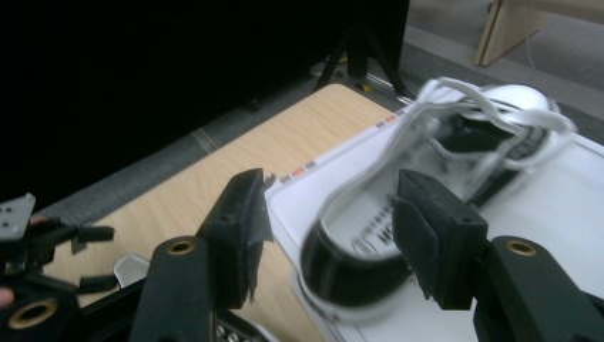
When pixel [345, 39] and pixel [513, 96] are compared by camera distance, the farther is pixel [345, 39].
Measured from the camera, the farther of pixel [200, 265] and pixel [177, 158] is pixel [177, 158].
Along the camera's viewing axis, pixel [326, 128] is 55 cm out.
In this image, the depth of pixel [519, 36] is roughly 157 cm.
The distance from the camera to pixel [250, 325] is 33 cm.
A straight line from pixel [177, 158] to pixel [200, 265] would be 143 cm long.
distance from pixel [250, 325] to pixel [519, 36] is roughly 191 cm
